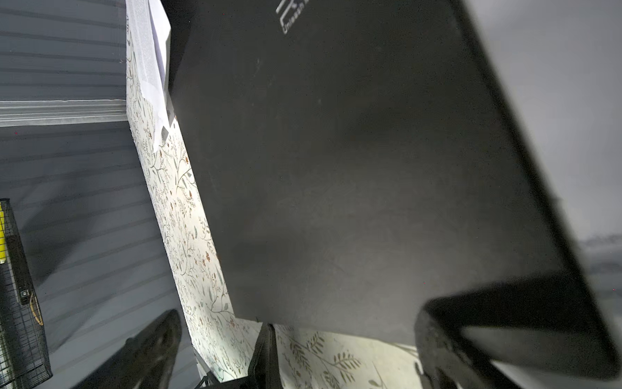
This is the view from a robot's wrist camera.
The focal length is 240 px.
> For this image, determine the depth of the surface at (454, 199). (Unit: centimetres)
approximately 8.1 centimetres
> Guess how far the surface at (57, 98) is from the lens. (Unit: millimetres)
approximately 600 millimetres
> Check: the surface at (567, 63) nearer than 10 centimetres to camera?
yes
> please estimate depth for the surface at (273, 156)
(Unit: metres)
approximately 0.140 metres
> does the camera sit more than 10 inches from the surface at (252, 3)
no
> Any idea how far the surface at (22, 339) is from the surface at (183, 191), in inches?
approximately 23.5 inches
